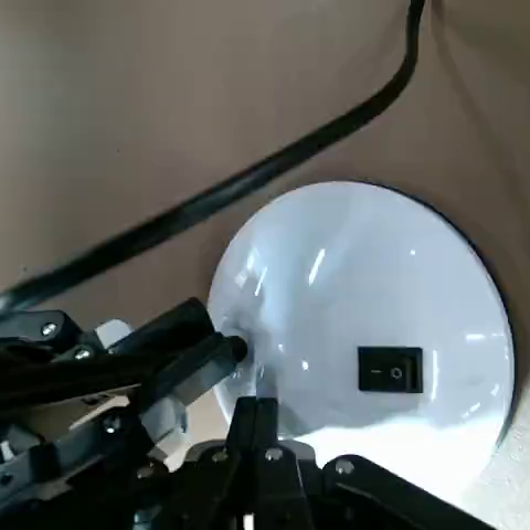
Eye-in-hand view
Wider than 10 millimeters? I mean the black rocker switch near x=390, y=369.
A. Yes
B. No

A.

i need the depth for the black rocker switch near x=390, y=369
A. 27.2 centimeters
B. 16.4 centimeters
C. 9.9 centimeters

B.

